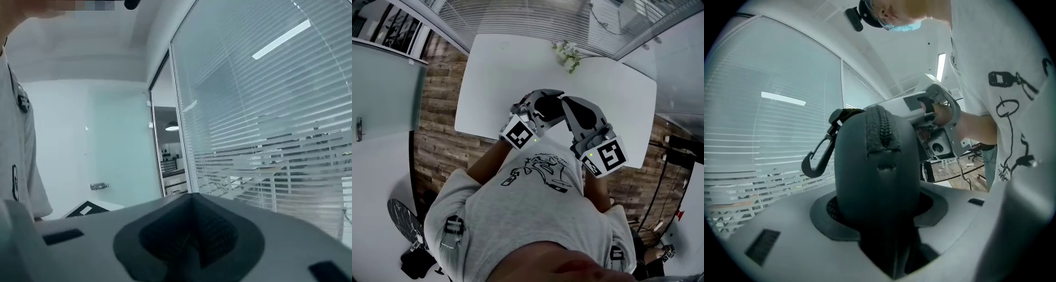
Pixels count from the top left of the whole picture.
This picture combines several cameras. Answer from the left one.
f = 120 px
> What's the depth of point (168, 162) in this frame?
Approximately 145.0 inches.
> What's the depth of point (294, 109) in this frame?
Approximately 11.3 inches.
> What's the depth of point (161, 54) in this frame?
Approximately 46.5 inches.
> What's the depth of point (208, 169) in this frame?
Approximately 28.4 inches.
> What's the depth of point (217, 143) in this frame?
Approximately 25.0 inches.
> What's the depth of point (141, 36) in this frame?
Approximately 70.3 inches.
